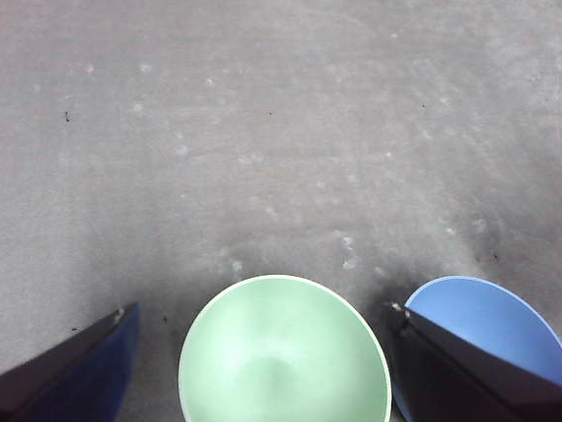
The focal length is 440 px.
If a pan meant to centre the blue bowl at (471, 307) went the right way but far too far, which edge of the view would the blue bowl at (471, 307) drift toward, right or left? -> left
Which side of centre would the blue bowl at (471, 307) appear on in a copy of this photo wrongly mirrored left-to-right once, left or right? -> left
